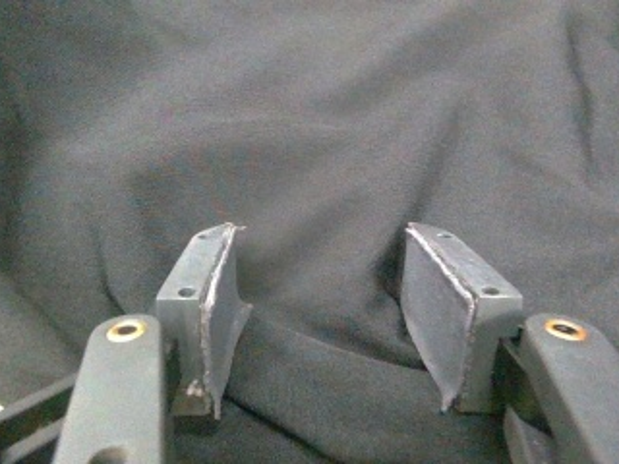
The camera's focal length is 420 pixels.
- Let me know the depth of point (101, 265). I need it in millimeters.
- 127 mm
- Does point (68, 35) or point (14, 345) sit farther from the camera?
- point (68, 35)
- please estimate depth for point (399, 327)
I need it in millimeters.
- 119 mm
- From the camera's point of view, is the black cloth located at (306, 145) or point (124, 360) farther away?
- the black cloth located at (306, 145)
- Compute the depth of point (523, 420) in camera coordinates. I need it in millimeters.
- 69 mm
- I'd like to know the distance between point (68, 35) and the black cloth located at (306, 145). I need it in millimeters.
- 114 mm
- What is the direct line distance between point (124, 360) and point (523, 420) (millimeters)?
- 63 mm
